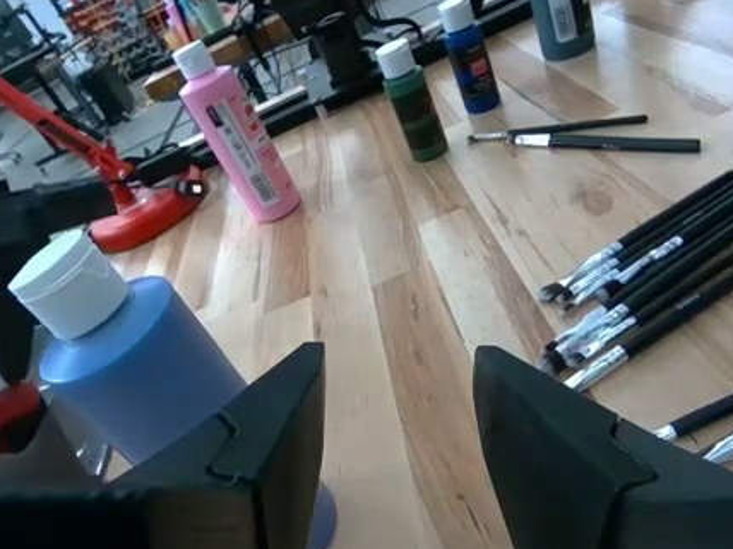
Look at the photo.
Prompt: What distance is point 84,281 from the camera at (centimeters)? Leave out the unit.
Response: 16.1

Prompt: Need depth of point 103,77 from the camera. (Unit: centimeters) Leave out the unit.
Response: 505.1

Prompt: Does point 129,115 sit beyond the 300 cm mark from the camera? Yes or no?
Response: yes

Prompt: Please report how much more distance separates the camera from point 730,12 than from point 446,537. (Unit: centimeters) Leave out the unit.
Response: 25.9

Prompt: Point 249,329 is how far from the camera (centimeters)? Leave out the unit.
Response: 39.7

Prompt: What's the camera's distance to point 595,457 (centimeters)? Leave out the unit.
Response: 6.4

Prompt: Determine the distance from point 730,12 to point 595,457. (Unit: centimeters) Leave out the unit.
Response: 56.4

